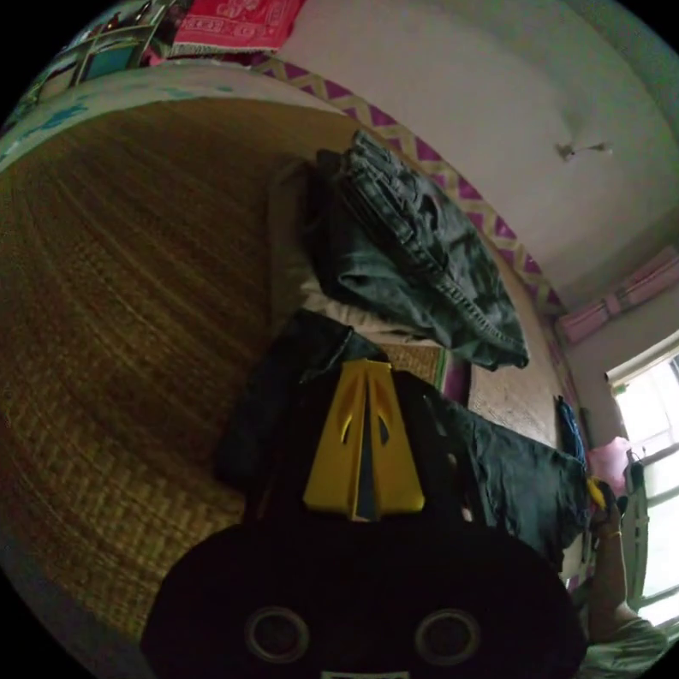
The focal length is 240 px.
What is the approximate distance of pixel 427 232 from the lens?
26.4 centimetres

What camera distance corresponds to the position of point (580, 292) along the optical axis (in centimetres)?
170.5

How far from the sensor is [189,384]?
0.21m

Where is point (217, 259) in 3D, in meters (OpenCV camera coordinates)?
(-0.161, -0.105, 0.293)

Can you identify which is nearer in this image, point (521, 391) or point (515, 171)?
point (521, 391)

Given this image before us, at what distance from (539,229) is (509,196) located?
1.396 ft

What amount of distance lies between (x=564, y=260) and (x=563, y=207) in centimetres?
54.5

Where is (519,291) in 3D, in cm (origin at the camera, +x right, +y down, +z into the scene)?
(134.7, -39.8, 150.2)

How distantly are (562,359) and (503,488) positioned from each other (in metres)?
2.07

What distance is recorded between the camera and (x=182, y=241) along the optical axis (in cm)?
27.8

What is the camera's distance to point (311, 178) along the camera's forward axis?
36.8 cm

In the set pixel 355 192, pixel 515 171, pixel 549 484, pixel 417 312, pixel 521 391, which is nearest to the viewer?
pixel 355 192

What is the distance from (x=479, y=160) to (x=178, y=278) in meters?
2.24

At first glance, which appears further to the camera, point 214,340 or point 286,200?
point 286,200

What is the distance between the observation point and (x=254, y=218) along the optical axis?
36.1cm

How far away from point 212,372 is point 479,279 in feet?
1.60

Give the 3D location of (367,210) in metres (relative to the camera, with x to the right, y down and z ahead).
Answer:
(0.027, -0.137, 0.237)

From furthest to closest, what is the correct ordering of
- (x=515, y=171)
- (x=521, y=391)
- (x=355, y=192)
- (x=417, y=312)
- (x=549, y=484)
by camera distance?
1. (x=515, y=171)
2. (x=521, y=391)
3. (x=549, y=484)
4. (x=417, y=312)
5. (x=355, y=192)

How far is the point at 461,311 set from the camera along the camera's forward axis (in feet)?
1.05

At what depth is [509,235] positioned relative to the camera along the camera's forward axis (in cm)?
175.9

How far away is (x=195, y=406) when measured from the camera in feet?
0.67

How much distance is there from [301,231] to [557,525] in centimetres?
101.3

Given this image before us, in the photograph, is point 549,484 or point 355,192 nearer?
point 355,192
